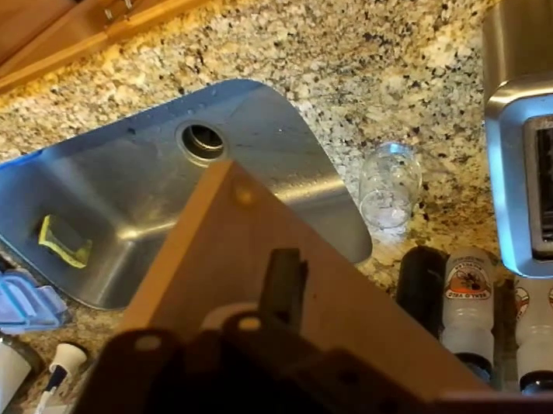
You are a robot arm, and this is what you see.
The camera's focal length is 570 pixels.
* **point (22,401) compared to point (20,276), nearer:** Point (20,276).
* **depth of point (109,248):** 1.44 metres.
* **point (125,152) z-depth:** 1.34 metres.
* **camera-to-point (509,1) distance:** 0.61 metres.
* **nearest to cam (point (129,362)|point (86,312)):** Point (129,362).
